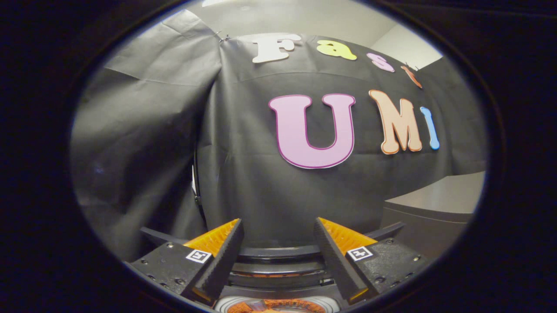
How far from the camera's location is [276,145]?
1.493 ft

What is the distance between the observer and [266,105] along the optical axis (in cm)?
46.4

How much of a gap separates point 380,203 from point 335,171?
0.242 metres

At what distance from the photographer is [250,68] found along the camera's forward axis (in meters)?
0.478

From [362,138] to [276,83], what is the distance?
15.34 inches

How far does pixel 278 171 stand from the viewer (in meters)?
0.450

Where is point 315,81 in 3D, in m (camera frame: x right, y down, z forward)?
(0.127, -0.353, 0.446)

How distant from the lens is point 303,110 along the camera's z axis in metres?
0.442

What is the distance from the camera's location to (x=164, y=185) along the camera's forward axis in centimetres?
27.9

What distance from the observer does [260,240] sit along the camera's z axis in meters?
0.447

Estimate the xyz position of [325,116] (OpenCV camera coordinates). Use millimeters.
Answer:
(144, -175, 439)

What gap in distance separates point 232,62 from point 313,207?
75.3 centimetres

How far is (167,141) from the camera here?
10.87 inches

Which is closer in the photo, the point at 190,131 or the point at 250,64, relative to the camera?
the point at 190,131

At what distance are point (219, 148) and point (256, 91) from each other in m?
0.282

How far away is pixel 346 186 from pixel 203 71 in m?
0.693

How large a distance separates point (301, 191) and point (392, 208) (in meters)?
0.291

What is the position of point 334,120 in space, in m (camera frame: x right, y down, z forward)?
(0.173, -0.158, 0.431)

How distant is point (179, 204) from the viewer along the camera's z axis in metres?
0.320
